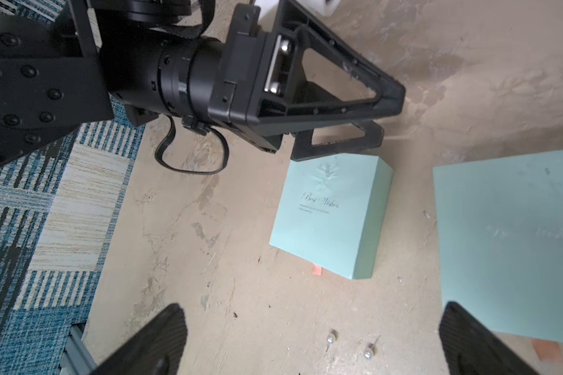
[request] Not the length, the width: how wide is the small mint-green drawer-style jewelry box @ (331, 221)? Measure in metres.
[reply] Roughly 0.10 metres.
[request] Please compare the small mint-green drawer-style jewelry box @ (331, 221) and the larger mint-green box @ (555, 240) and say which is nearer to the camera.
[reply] That would be the larger mint-green box.
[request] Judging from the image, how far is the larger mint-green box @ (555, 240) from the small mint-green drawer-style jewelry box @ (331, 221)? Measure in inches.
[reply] I'd say 6 inches.
